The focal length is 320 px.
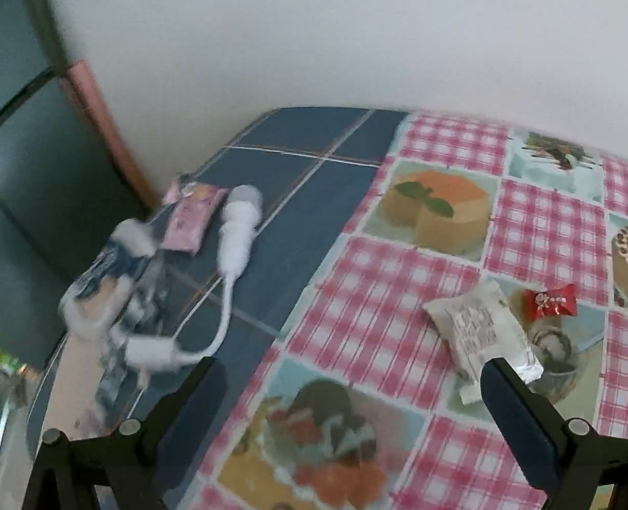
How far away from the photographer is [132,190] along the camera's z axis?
47.40 inches

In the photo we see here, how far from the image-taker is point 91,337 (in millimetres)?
271

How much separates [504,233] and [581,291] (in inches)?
3.56

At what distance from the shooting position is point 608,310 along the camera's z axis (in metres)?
0.174

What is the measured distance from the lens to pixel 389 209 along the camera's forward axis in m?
0.309

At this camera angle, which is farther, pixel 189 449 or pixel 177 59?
pixel 177 59

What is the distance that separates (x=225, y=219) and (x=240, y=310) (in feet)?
0.331

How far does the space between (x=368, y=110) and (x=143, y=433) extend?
50.4 centimetres

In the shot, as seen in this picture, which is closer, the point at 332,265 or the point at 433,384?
the point at 433,384

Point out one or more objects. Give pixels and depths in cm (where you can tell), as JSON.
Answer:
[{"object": "white packet", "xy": [482, 335], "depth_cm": 18.5}, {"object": "white cable plug", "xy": [240, 227]}, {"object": "pink sachet", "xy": [193, 217], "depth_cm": 34.5}, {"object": "small red candy", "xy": [552, 302], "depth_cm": 18.4}]

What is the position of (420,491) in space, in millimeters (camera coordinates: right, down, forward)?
(62, 148, 149)

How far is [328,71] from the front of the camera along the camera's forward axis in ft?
1.518

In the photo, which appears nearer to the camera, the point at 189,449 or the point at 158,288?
the point at 189,449

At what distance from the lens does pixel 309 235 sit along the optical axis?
0.314 meters

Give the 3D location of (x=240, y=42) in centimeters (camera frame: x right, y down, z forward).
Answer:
(-15.3, -40.8, 50.1)

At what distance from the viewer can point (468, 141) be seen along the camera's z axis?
32.1 cm

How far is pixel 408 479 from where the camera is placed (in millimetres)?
156

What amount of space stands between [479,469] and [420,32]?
48.4 cm
